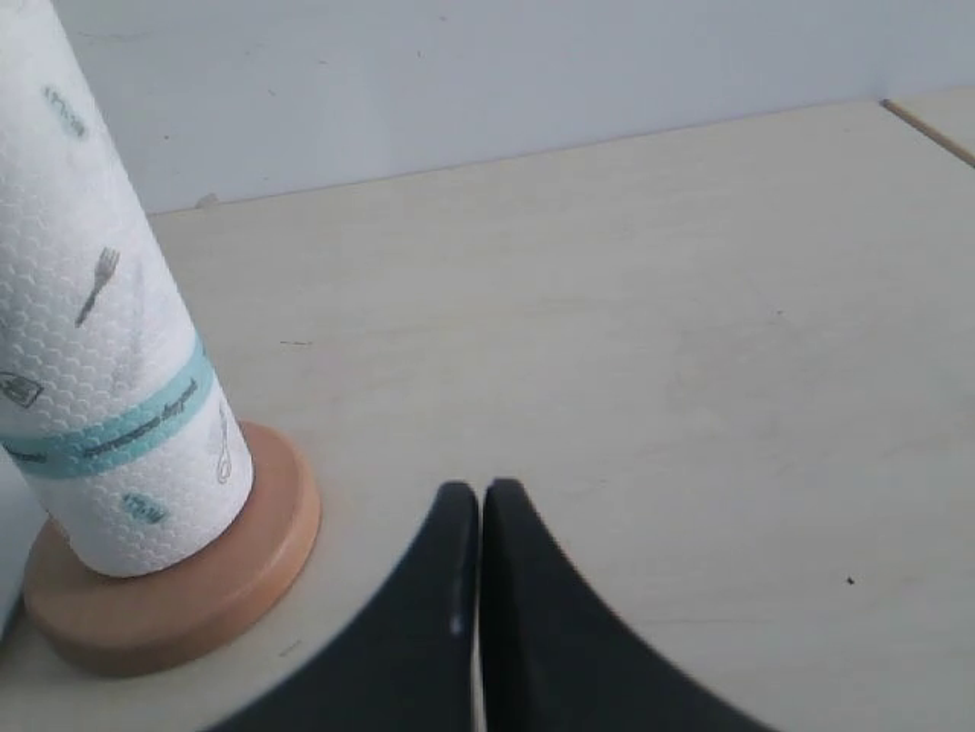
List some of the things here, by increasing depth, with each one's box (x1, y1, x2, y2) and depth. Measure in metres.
white paper towel roll: [0, 0, 253, 576]; 0.256 m
brown round paper towel holder: [23, 422, 321, 677]; 0.292 m

